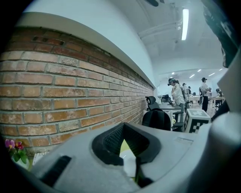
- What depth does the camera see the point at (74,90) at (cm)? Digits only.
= 25
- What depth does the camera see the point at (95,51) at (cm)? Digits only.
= 35
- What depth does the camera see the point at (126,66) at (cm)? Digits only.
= 68
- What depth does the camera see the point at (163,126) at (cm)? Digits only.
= 42
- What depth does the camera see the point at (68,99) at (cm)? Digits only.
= 23
